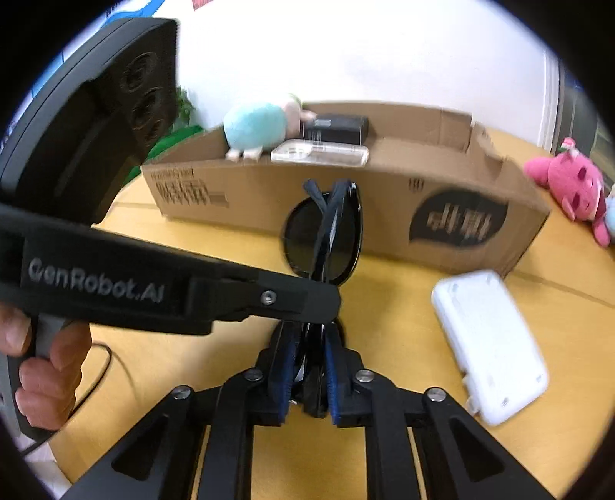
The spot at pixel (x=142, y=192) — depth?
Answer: 435 mm, roughly.
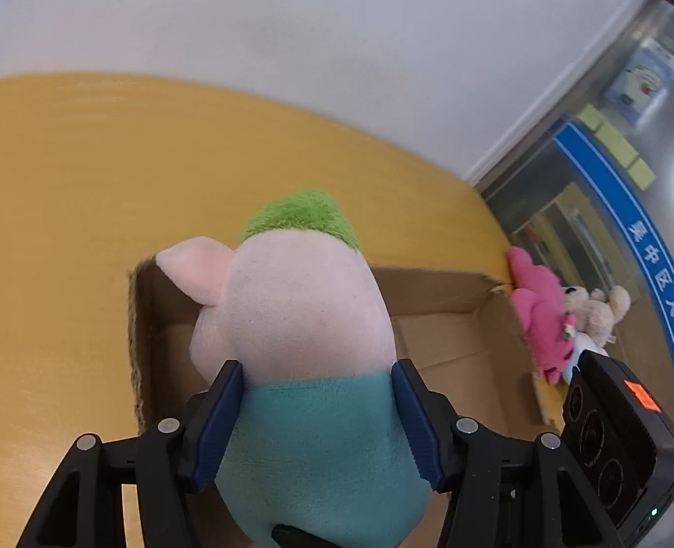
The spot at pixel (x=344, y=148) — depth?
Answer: 558 mm, roughly.
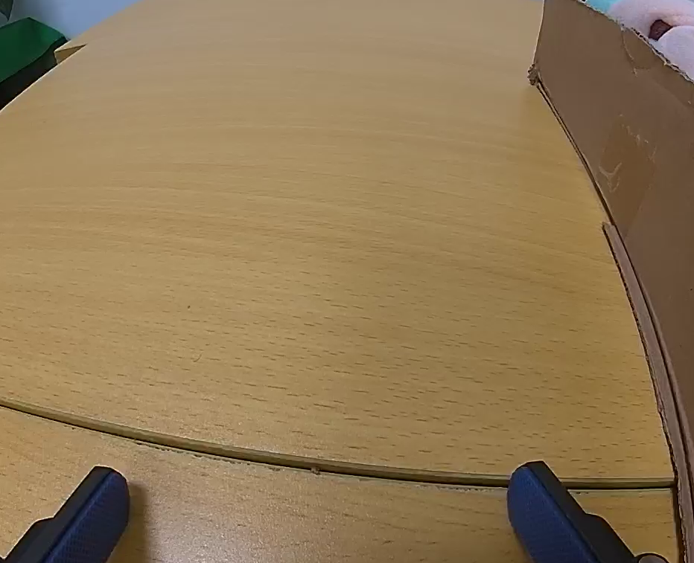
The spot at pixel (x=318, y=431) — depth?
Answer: 126 mm, roughly.
